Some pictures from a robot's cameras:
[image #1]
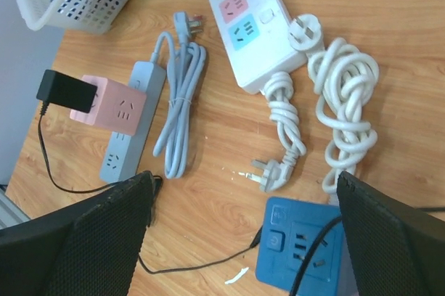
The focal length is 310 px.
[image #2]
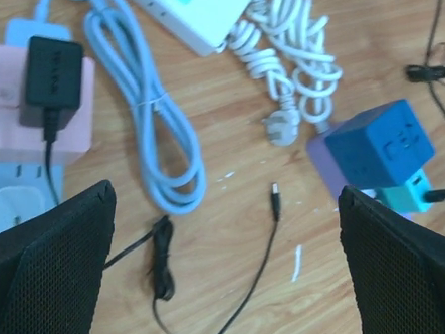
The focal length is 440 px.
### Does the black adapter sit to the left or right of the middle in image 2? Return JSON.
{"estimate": "left"}

